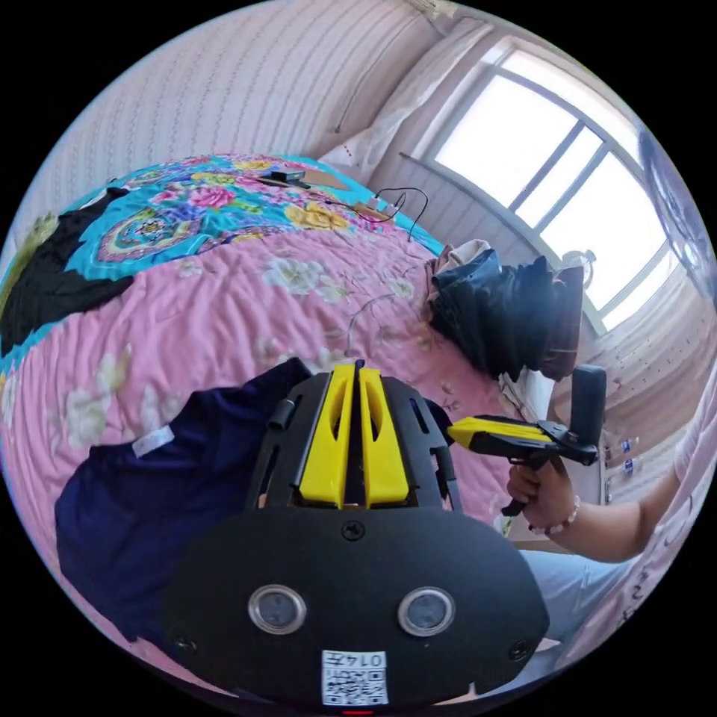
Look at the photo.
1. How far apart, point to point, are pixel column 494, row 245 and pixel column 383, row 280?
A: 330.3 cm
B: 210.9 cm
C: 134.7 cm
C: 134.7 cm
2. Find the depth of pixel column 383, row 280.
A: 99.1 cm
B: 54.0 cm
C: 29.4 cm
B: 54.0 cm
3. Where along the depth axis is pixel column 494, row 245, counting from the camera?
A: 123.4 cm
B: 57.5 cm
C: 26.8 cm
A: 123.4 cm
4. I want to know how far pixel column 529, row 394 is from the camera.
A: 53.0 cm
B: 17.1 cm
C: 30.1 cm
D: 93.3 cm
A: 53.0 cm
